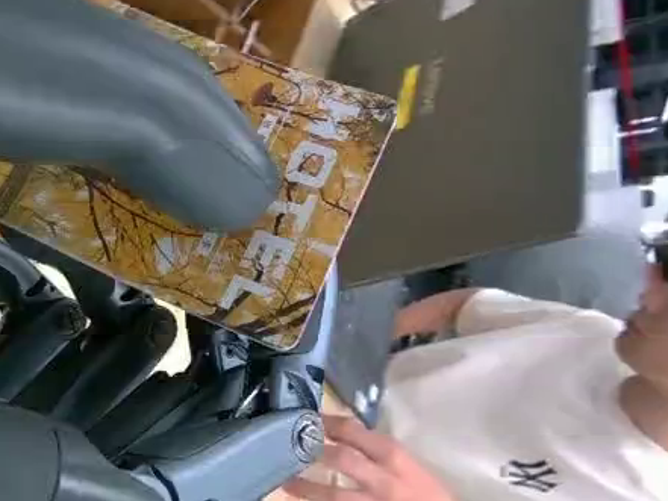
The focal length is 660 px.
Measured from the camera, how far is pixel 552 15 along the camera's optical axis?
49.0 centimetres

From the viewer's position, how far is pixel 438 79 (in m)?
0.54

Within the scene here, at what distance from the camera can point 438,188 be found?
46.5 cm

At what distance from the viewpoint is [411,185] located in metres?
0.49

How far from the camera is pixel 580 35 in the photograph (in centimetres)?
45.9

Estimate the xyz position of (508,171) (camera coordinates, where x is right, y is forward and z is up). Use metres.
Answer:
(0.108, 0.429, 0.049)

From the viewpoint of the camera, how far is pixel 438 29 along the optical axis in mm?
586

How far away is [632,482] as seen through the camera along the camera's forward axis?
2.613 ft

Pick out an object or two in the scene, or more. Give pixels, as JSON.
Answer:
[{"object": "card", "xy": [249, 239]}]

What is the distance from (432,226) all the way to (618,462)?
53.2 cm

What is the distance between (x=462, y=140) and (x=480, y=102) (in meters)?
0.03

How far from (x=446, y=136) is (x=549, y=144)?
0.09m

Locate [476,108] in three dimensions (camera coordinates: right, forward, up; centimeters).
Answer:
(10.0, 48.9, 10.1)

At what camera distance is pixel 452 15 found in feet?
1.91
